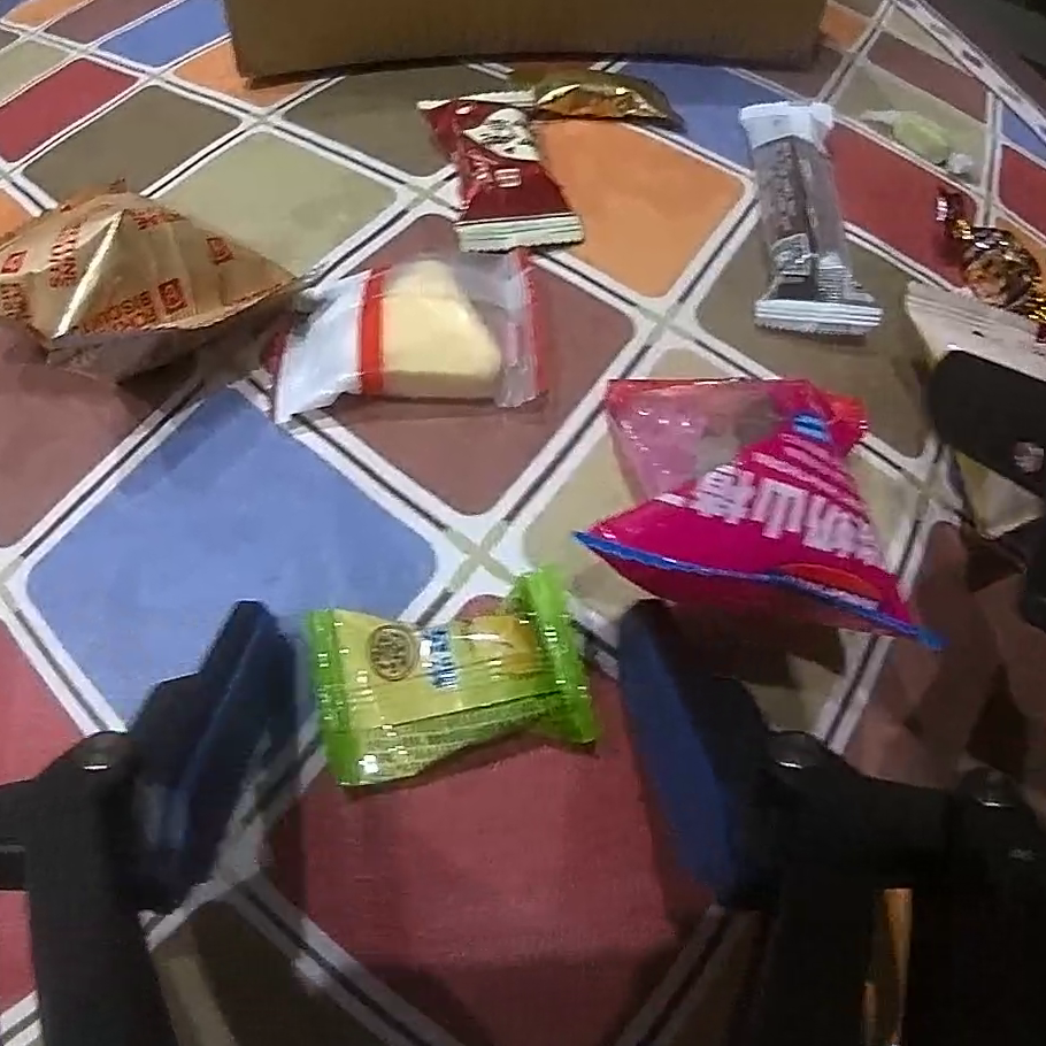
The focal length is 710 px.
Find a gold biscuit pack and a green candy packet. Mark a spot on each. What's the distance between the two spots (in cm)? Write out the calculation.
Gold biscuit pack: at (112, 281), depth ≈ 13.0 cm
Green candy packet: at (451, 694), depth ≈ 10.7 cm
Difference across the image ≈ 9.9 cm
Depth difference = 13.0 - 10.7 = 2.3 cm
Distance = sqrt(difference across the image^2 + depth difference^2) = sqrt(9.9^2 + 2.3^2) = 10.2 cm
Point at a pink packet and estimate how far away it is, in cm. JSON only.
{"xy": [755, 516], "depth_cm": 9.6}
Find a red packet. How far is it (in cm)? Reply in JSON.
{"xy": [508, 171], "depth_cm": 17.0}
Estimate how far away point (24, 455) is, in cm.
14.7
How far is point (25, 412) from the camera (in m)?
0.15
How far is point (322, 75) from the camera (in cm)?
23.6
